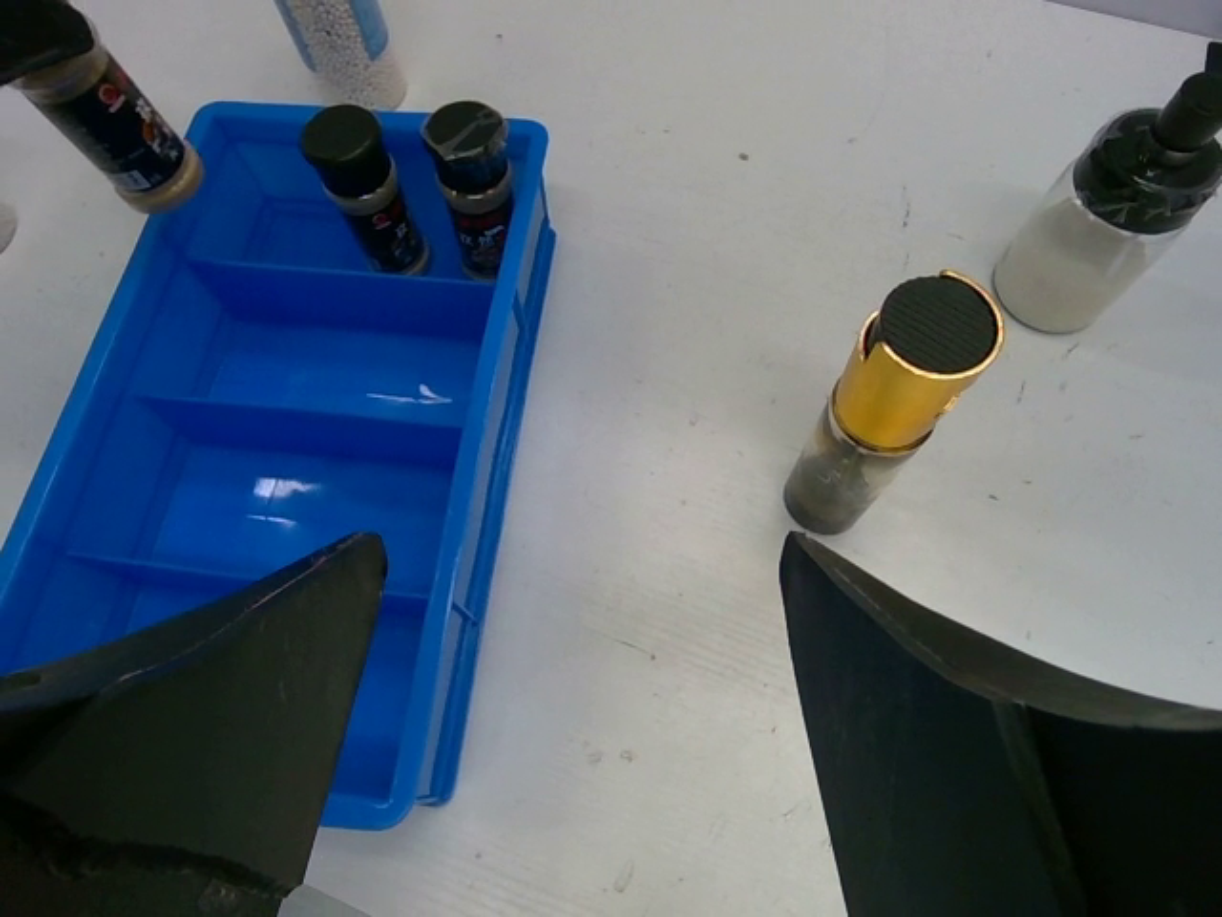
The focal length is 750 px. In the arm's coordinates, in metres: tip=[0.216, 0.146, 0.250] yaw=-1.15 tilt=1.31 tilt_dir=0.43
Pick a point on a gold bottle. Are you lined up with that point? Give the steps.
Gold bottle: pixel (888, 411)
Spot straight below the gripper: (621, 701)
Error right in the picture ≈ 0.102 m
Error up in the picture ≈ 0.083 m
Picture right, in the arm's axes = (cos(yaw), sin(yaw)) = (cos(-1.15), sin(-1.15)) = (0.408, -0.913)
Picture up, in the arm's axes = (-sin(yaw), cos(yaw)) = (0.913, 0.408)
Move = error right * picture right + error up * picture up = 0.102 * (0.408, -0.913) + 0.083 * (0.913, 0.408) = (0.117, -0.059) m
New position = tip + move = (0.216, 0.146) + (0.117, -0.059) = (0.333, 0.087) m
Length of the move = sqrt(0.117^2 + (-0.059)^2) = 0.131 m
Lined up (within 0.02 m)? 0.131 >= 0.02, so no
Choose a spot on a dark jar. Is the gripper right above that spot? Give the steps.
Dark jar: pixel (363, 188)
Spot straight below the gripper: (621, 701)
Error right in the picture ≈ -0.129 m
Error up in the picture ≈ 0.242 m
Picture right, in the arm's axes = (cos(yaw), sin(yaw)) = (cos(-1.15), sin(-1.15)) = (0.408, -0.913)
Picture up, in the arm's axes = (-sin(yaw), cos(yaw)) = (0.913, 0.408)
Move = error right * picture right + error up * picture up = -0.129 * (0.408, -0.913) + 0.242 * (0.913, 0.408) = (0.168, 0.217) m
New position = tip + move = (0.216, 0.146) + (0.168, 0.217) = (0.384, 0.363) m
Length of the move = sqrt(0.168^2 + 0.217^2) = 0.274 m
Lined up (within 0.02 m)? 0.274 >= 0.02, so no
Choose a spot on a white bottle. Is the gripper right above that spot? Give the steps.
White bottle: pixel (1108, 220)
Spot straight below the gripper: (621, 701)
Error right in the picture ≈ 0.241 m
Error up in the picture ≈ 0.213 m
Picture right, in the arm's axes = (cos(yaw), sin(yaw)) = (cos(-1.15), sin(-1.15)) = (0.408, -0.913)
Picture up, in the arm's axes = (-sin(yaw), cos(yaw)) = (0.913, 0.408)
Move = error right * picture right + error up * picture up = 0.241 * (0.408, -0.913) + 0.213 * (0.913, 0.408) = (0.293, -0.133) m
New position = tip + move = (0.216, 0.146) + (0.293, -0.133) = (0.509, 0.013) m
Length of the move = sqrt(0.293^2 + (-0.133)^2) = 0.322 m
Lined up (within 0.02 m)? 0.322 >= 0.02, so no
